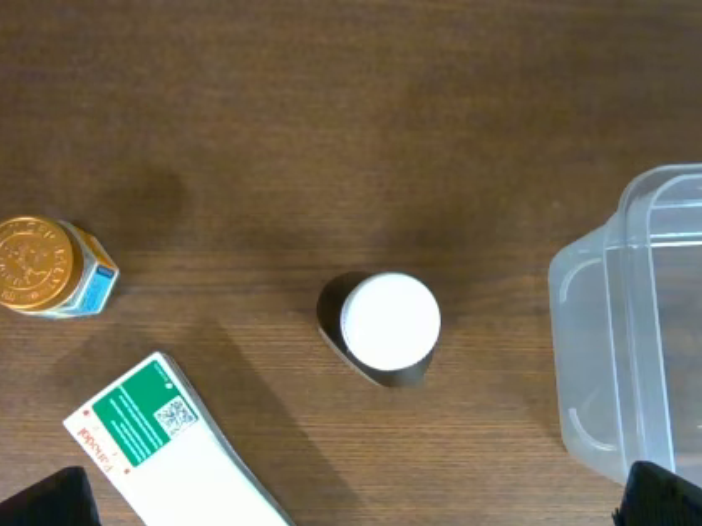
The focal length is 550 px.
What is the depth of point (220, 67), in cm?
28.8
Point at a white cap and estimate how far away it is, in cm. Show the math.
Pixel: (389, 317)
Edges: (356, 356), (426, 286)
Span in pixels = √((426 − 356)² + (356 − 286)²) = 99 px
Actual span ≈ 3.0 cm
Depth = focal length × actual span / span in pixels = 550 × 3.0 / 99 = 16.7 cm
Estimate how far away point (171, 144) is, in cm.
28.1
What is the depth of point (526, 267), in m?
0.286
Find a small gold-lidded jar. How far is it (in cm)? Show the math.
Pixel: (47, 268)
Edges: (38, 314), (57, 222)
Span in pixels = √((57 − 38)² + (314 − 222)²) = 94 px
Actual span ≈ 3.8 cm
Depth = focal length × actual span / span in pixels = 550 × 3.8 / 94 = 22.2 cm
